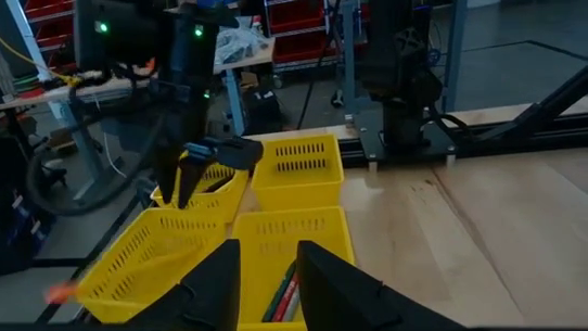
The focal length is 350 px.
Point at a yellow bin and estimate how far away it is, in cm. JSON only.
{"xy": [169, 239], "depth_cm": 43.1}
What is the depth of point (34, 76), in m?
2.34
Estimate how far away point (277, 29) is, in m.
3.52
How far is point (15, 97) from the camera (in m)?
2.21
